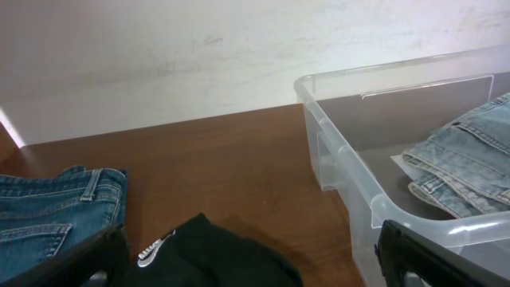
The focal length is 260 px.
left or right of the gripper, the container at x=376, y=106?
right
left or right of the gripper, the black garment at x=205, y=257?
left
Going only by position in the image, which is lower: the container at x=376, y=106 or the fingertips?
the fingertips
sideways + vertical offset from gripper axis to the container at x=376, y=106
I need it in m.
0.171 metres right; 0.040 metres down
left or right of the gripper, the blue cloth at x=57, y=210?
left
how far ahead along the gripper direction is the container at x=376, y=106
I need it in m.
about 0.282 metres
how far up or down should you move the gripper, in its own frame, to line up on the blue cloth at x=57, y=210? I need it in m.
0.149 metres down
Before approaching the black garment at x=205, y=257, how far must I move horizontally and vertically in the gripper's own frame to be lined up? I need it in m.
0.046 metres left; 0.127 metres down
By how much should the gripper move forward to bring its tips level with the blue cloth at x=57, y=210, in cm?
about 18.8 centimetres
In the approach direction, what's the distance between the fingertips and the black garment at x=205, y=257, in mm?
about 97 millimetres
